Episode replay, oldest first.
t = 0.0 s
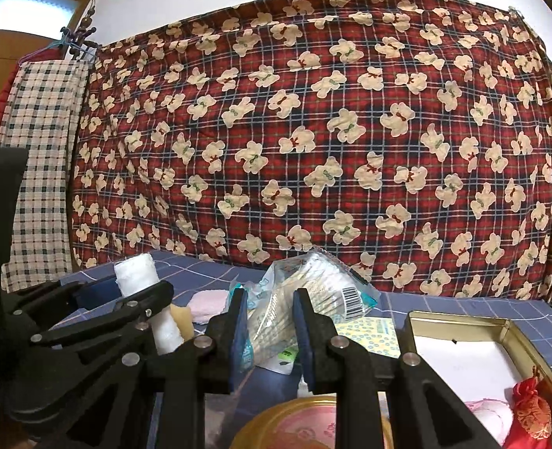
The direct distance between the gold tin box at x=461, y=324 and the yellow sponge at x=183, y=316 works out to 38.4 cm.
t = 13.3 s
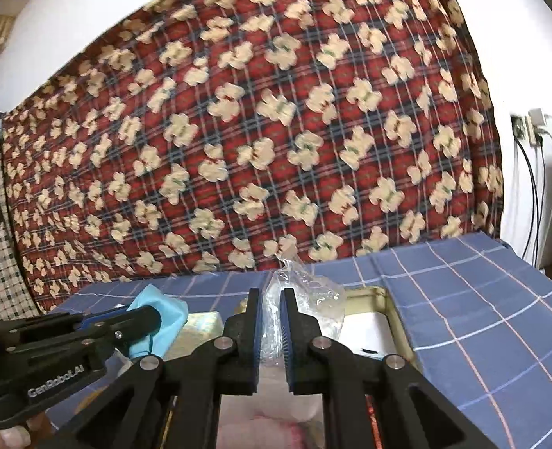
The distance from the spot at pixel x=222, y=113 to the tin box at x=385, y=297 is 41.7 cm.
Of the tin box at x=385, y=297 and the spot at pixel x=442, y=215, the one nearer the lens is the tin box at x=385, y=297.
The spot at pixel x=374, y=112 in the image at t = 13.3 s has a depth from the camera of 41.6 cm.
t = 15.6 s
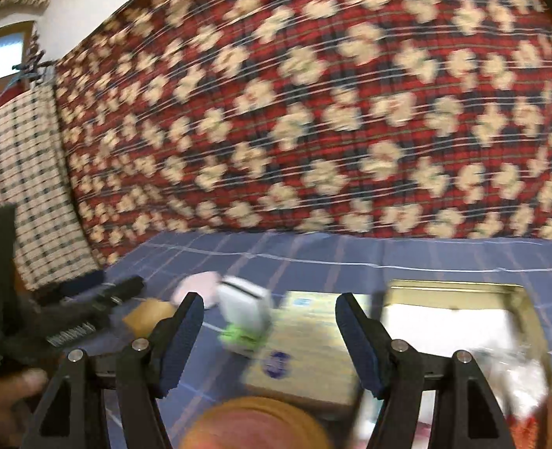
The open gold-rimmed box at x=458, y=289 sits 21.9 cm from the camera.
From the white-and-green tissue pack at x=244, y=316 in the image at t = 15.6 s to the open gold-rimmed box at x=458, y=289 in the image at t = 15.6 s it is 25.4 cm.
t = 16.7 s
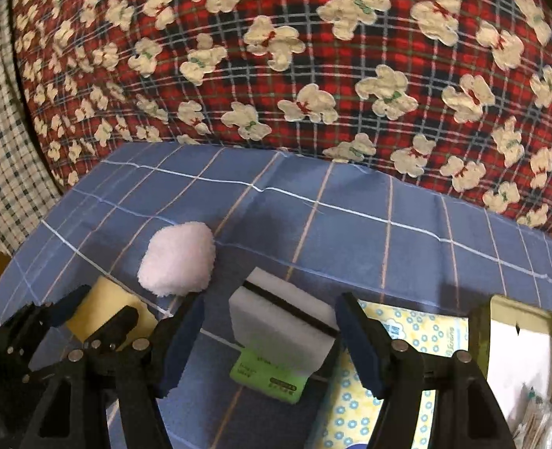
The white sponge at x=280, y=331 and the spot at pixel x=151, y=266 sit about 13.8 cm from each other.
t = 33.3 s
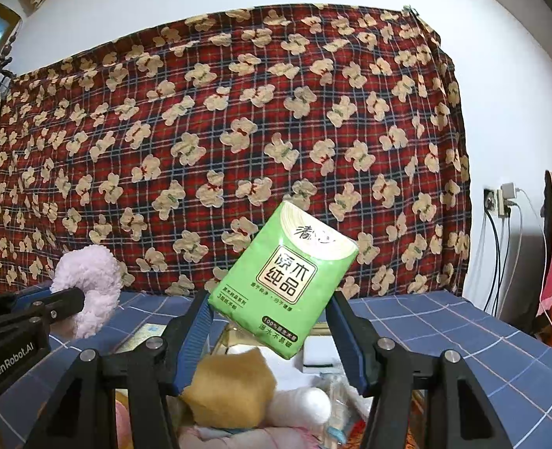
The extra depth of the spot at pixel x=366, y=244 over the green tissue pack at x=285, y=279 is 41.3 cm.
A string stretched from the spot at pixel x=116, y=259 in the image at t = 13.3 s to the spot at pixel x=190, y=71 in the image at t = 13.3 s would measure 51.3 cm.
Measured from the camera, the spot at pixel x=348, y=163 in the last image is 51.1 cm away.
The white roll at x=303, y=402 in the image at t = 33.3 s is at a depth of 13.9 cm.
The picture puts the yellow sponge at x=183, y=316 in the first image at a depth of 26.3 cm.
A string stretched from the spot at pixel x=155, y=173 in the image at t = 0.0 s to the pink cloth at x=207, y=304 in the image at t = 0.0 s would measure 42.6 cm.
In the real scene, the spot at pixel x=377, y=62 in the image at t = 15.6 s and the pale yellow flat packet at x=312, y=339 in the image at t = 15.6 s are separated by 40.2 cm, point to point.
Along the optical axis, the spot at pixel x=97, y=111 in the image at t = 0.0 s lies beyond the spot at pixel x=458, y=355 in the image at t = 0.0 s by 44.8 cm.
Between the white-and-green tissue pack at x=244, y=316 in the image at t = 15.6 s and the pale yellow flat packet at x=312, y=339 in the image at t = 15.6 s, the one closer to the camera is the pale yellow flat packet.
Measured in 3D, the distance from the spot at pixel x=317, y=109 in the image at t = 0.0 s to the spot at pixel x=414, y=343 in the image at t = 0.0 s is 43.9 cm.
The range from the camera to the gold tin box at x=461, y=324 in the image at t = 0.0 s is 24.7 cm.
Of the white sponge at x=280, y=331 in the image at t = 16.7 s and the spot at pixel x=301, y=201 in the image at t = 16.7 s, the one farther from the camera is the spot at pixel x=301, y=201 in the image at t = 16.7 s.
